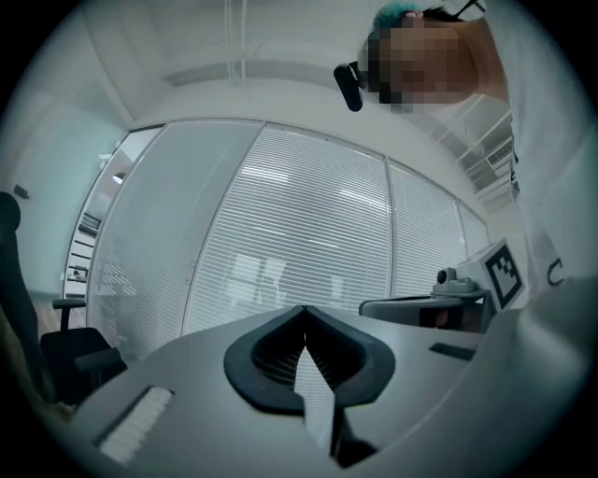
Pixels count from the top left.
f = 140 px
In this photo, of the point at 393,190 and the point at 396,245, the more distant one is the point at 393,190.
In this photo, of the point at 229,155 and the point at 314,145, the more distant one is the point at 314,145.
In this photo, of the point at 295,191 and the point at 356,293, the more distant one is the point at 295,191.
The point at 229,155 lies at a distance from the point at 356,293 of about 125.0 cm.
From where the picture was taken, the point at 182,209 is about 72.5 cm away.
